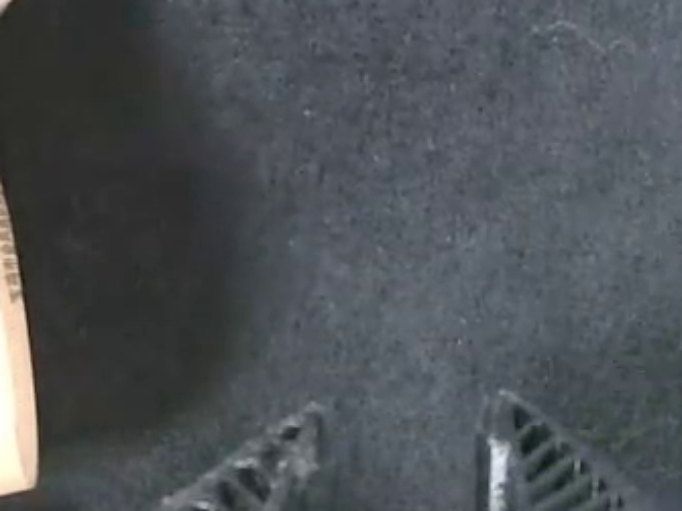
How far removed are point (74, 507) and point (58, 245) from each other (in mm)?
50

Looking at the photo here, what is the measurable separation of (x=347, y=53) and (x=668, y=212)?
72mm

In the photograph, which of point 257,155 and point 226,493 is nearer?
point 226,493

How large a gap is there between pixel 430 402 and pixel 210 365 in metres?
0.043

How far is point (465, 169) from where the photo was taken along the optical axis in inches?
7.24

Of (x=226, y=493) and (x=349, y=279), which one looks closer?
(x=226, y=493)

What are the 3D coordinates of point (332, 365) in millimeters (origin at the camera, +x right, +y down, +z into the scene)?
(-2, 21, 179)

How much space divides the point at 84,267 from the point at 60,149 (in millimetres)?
24

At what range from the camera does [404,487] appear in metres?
0.175

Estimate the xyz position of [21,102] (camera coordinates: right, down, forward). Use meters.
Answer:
(-0.062, -0.030, 0.189)

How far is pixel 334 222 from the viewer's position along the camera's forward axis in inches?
7.21

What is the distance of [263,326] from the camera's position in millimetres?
180

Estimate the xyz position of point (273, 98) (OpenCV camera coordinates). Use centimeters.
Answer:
(-1.3, -3.1, 18.7)

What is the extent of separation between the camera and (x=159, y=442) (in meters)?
0.177

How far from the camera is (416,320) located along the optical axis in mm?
180

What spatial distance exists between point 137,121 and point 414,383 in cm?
7.5

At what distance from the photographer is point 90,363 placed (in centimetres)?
18.1

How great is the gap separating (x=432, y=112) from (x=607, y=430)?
7.2cm

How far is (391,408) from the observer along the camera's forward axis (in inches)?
6.98

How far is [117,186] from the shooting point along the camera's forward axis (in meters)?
0.186

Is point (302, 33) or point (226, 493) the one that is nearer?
point (226, 493)
